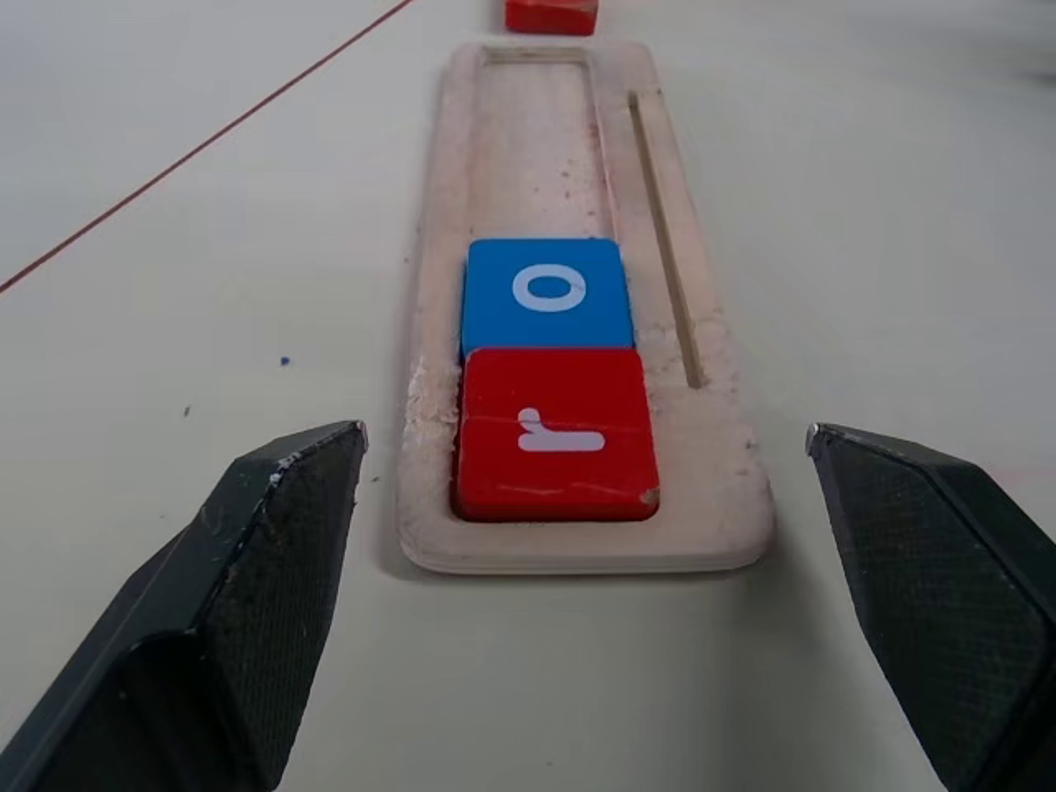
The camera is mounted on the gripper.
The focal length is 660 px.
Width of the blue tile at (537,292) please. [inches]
1.2 in
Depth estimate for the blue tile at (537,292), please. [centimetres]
12.7 cm
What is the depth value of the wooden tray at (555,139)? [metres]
0.173 m
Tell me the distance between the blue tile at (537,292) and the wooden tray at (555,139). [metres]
0.068 m
